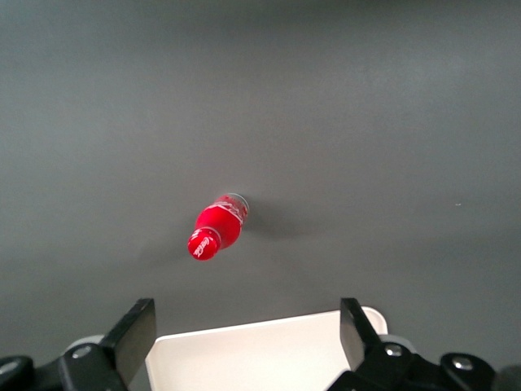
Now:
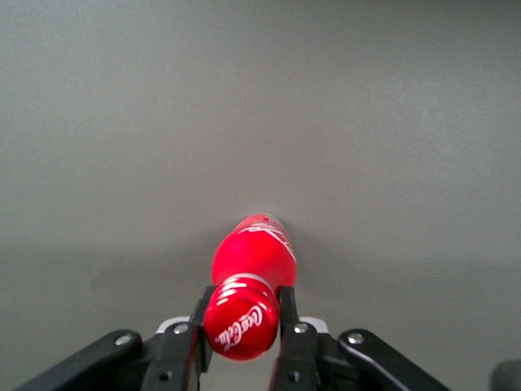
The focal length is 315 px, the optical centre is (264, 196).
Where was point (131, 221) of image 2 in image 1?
[151, 215]
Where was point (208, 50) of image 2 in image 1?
[168, 98]
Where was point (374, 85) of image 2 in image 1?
[278, 93]
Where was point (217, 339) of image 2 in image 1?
[194, 253]
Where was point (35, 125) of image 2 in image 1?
[77, 171]
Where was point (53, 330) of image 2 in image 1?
[123, 291]
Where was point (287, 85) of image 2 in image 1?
[223, 108]
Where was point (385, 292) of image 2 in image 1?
[316, 222]
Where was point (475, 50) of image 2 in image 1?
[337, 53]
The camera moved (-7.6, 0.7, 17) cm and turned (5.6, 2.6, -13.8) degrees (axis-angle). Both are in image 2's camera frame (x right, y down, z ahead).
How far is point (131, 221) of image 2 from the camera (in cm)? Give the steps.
Match in image 1: (151, 215)
Lens distortion: small
Without the rotation = (151, 215) rotated by (-5.6, -2.6, 13.8) degrees = (129, 216)
Shift in y = 216 − 221 = -5 px, too small to triangulate
Depth ≈ 30.1 cm
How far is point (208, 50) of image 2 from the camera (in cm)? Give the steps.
Match in image 1: (168, 98)
Lens distortion: small
Without the rotation = (168, 98) rotated by (-5.6, -2.6, 13.8) degrees = (178, 108)
Shift in y = 108 − 50 = 58 px
Pixels from centre = 108 − 196 = -88 px
Depth = (focal length × move down − pixels from centre × move ahead) ÷ shift = (315 × 0.7 − (-88) × 17) ÷ 58 = (220.5 − (-1496)) ÷ 58 = 1716.5 ÷ 58 = 29.6 cm
